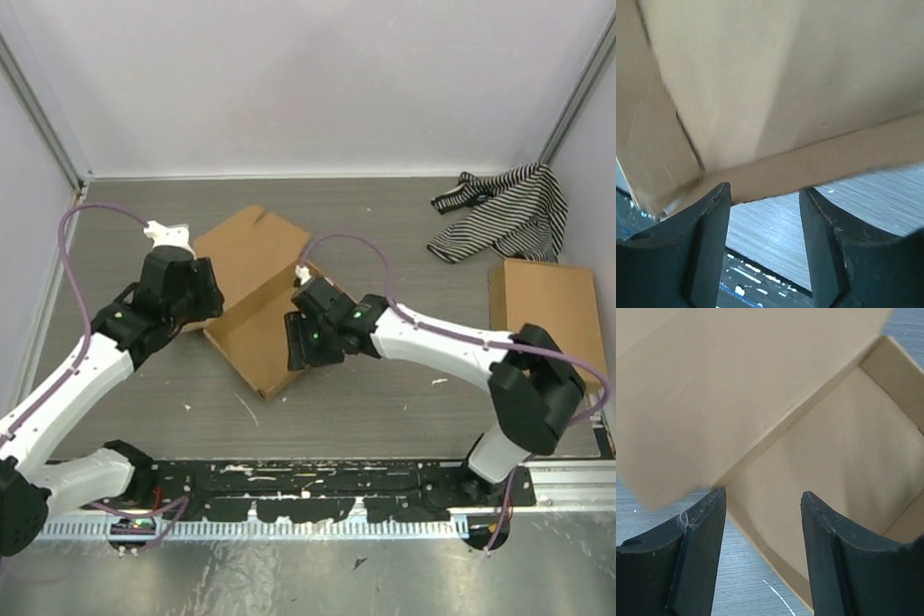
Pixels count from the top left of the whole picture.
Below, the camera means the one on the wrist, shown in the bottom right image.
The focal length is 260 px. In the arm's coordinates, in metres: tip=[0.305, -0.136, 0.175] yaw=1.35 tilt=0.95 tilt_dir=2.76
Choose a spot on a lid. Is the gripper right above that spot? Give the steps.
Lid: at (726, 383)
Where the gripper would land: (732, 483)
Error right in the image ≈ -0.015 m
Error up in the image ≈ 0.097 m
Image right, in the arm's axes = (cos(yaw), sin(yaw)) = (cos(1.35), sin(1.35)) = (0.219, 0.976)
Image up, in the arm's axes = (-sin(yaw), cos(yaw)) = (-0.976, 0.219)
Move = error right × image right + error up × image up = -0.015 × (0.219, 0.976) + 0.097 × (-0.976, 0.219) = (-0.098, 0.007) m
Target = tip + move = (0.305, -0.136) + (-0.098, 0.007) = (0.207, -0.129) m
Distance to move = √((-0.098)² + 0.007²) = 0.098 m
Lined up (within 0.02 m)? 0.098 ≥ 0.02, so no
